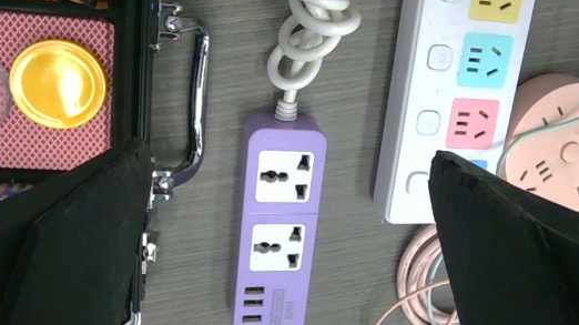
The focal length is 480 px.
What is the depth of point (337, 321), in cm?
37.0
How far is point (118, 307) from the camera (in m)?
0.119
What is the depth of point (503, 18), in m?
0.297
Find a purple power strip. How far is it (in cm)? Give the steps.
Position in the image: (271, 298)
Opposite edges: (240, 229), (315, 234)
Size in pixels = sqrt((315 - 240)^2 + (234 - 229)^2) = 75 px
Real size ≈ 4.8 cm
Depth = focal length * real size / size in pixels = 480 * 4.8 / 75 = 30.7 cm
